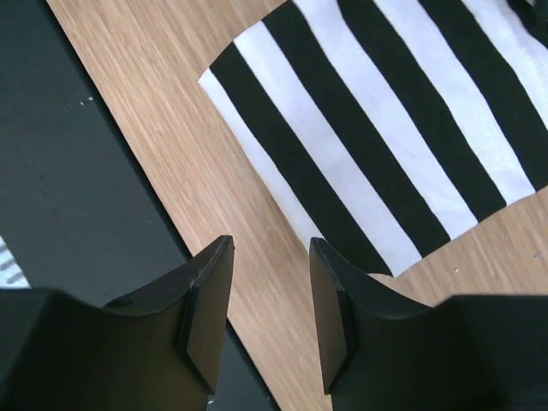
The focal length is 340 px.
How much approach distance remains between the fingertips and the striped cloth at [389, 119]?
Approx. 0.086 metres.
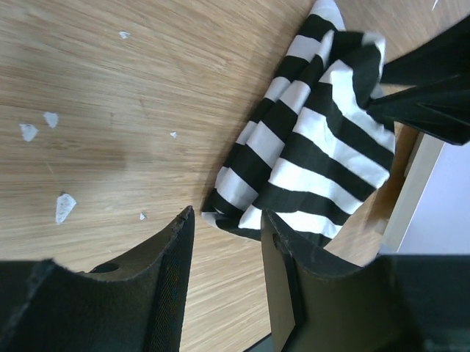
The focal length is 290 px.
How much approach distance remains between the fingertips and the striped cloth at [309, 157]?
Approx. 0.061 metres.
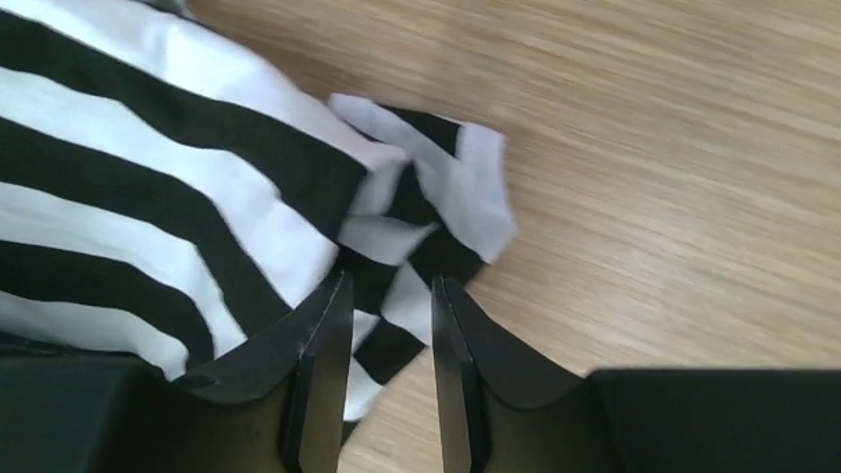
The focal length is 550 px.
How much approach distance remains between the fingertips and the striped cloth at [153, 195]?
Approx. 0.029 metres.
